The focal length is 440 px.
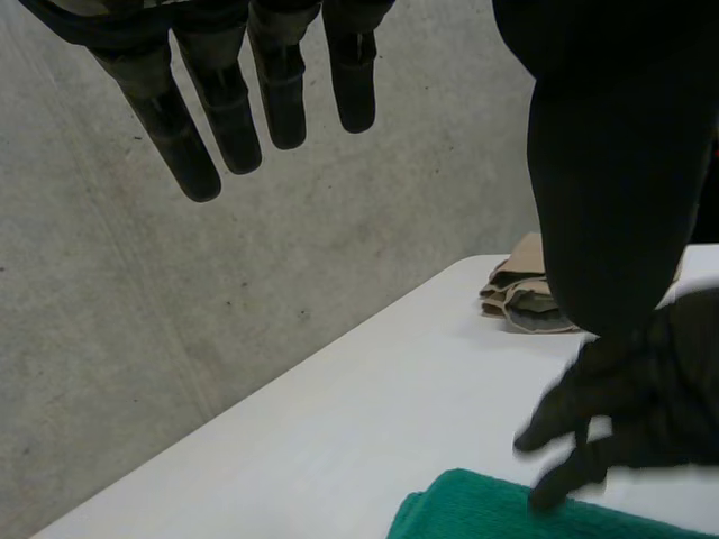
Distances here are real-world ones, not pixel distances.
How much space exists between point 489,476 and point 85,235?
566 millimetres

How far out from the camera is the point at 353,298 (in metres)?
0.848

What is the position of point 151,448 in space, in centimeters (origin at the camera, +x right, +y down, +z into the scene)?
(-30.3, 25.4, 63.4)

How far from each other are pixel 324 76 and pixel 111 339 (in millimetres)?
566

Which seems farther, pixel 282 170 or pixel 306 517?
pixel 282 170

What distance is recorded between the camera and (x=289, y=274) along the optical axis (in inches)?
30.17

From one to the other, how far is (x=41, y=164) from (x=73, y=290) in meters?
0.165

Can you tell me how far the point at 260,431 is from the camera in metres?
0.594

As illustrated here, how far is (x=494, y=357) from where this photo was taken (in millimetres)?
562

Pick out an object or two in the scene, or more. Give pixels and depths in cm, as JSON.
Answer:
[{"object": "grey wall", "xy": [170, 337], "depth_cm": 64.9}, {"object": "counter", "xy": [360, 428], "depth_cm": 51.9}, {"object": "green cloth", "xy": [493, 510], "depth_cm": 32.7}]

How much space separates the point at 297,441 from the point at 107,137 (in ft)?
1.574

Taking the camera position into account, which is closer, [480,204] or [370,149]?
[370,149]

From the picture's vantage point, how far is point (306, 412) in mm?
600

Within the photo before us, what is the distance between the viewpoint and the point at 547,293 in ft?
1.852

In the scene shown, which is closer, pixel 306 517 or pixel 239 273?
pixel 306 517

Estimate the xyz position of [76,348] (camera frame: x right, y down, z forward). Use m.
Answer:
(-0.376, 0.100, 0.579)

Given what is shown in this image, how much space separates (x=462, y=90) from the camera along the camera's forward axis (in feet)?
3.374

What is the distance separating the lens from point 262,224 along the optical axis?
2.412 ft
